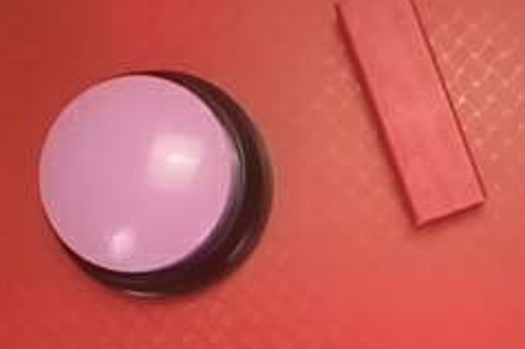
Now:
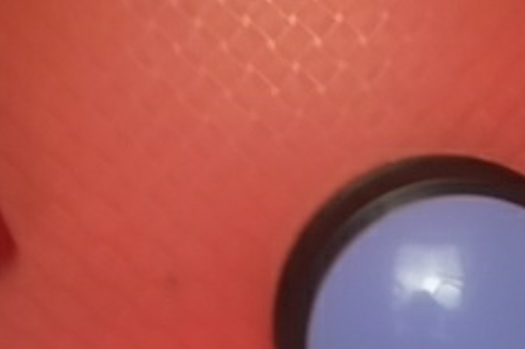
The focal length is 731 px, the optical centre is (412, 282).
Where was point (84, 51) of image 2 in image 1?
out of view
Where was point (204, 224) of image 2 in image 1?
out of view
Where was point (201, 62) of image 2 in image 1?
out of view
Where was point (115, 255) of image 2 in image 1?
out of view
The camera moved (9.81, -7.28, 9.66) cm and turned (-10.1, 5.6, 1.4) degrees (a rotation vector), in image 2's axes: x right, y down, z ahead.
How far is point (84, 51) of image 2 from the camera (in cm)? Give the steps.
Same point in image 1: out of view, so can't triangulate
Estimated depth ≈ 17.5 cm
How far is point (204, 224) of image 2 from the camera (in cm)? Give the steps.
Same point in image 1: out of view, so can't triangulate
Estimated depth ≈ 18.5 cm
